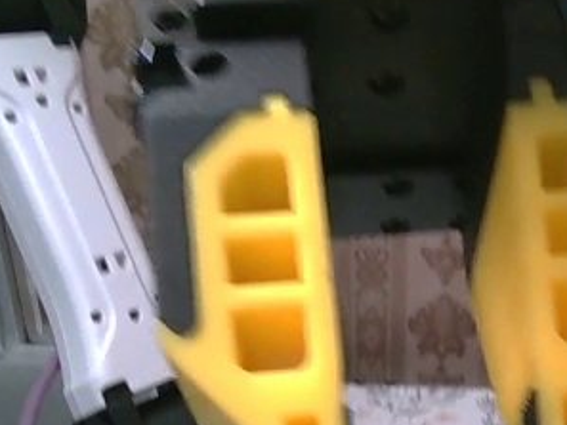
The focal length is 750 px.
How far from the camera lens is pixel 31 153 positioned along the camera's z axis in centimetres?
40.0

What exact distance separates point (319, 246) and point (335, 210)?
56 mm

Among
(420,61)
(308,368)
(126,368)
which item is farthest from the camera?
(126,368)

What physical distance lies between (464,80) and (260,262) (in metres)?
0.056

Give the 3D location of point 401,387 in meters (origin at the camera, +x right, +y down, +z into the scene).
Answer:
(0.105, 0.156, 0.650)

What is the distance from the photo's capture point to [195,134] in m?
0.121

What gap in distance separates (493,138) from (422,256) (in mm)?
573

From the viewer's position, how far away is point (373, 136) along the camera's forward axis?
0.153 meters

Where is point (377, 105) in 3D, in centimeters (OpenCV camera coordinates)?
(1.8, -2.1, 14.6)

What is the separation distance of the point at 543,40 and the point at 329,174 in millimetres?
55

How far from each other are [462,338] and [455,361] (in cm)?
2.7

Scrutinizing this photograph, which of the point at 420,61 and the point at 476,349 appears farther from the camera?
the point at 476,349

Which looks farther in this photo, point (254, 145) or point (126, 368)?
point (126, 368)

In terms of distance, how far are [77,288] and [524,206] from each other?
12.26 inches

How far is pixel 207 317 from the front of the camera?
111 millimetres

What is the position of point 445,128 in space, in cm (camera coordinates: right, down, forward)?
(3.3, -1.7, 15.2)

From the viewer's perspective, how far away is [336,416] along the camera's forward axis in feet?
0.345

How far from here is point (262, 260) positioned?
0.383 ft

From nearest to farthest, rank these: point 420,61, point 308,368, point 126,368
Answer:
point 308,368 < point 420,61 < point 126,368

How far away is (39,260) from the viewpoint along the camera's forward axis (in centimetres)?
40.1

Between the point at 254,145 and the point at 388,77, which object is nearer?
the point at 254,145

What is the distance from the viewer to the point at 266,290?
0.367 feet

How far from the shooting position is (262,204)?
4.89 inches
